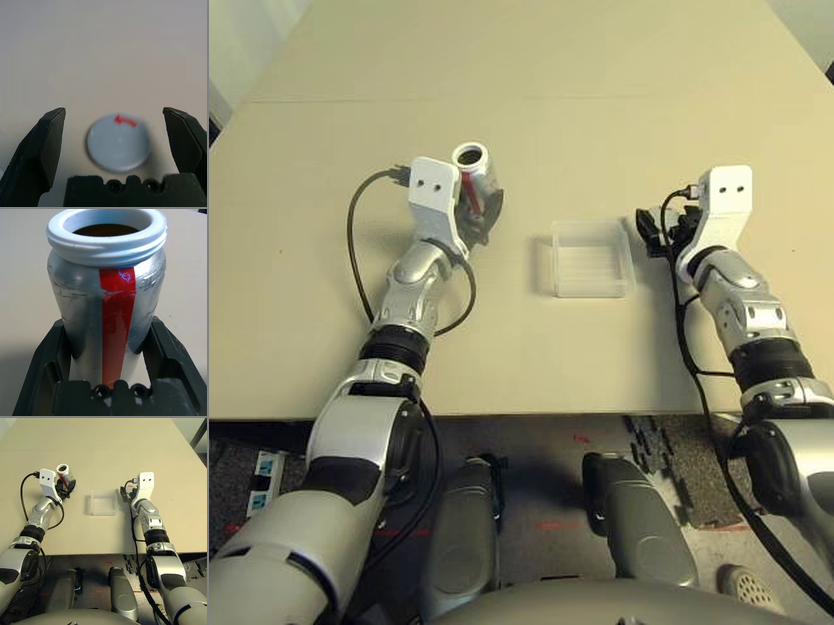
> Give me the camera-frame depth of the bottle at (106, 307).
0.065 meters
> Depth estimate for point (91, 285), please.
0.060 meters
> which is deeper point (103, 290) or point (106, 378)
point (106, 378)
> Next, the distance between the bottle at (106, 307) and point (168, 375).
0.046 meters
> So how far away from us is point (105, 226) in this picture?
0.079 meters
